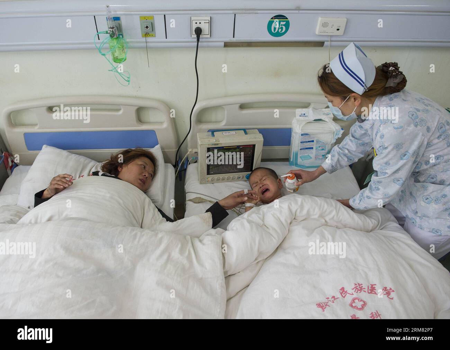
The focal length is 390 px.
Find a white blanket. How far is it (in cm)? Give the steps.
Location: (112, 207)
Edges: (29, 211), (212, 220)
Span in pixels = √((212 - 29)² + (220 - 211)²) = 183 px
Real span ≈ 75.6 cm
Depth = focal length · real span / span in pixels = 390 · 75.6 / 183 = 161.1 cm
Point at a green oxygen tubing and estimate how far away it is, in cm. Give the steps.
Location: (114, 49)
Edges: (106, 6), (124, 85)
Span in pixels = √((124 - 106)² + (85 - 6)²) = 81 px
Real span ≈ 35.5 cm
Depth = focal length · real span / span in pixels = 390 · 35.5 / 81 = 170.9 cm
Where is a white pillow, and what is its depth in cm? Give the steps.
Location: (50, 169)
Edges: (19, 194), (82, 155)
Span in pixels = √((82 - 19)² + (194 - 155)²) = 74 px
Real span ≈ 35.4 cm
Depth = focal length · real span / span in pixels = 390 · 35.4 / 74 = 186.6 cm
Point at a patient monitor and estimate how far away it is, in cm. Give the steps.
Location: (228, 155)
Edges: (197, 166), (262, 142)
Span in pixels = √((262 - 197)² + (166 - 142)²) = 69 px
Real span ≈ 33.5 cm
Depth = focal length · real span / span in pixels = 390 · 33.5 / 69 = 189.3 cm
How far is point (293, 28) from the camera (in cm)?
171.2
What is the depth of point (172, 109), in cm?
195.9
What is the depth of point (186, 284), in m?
1.33
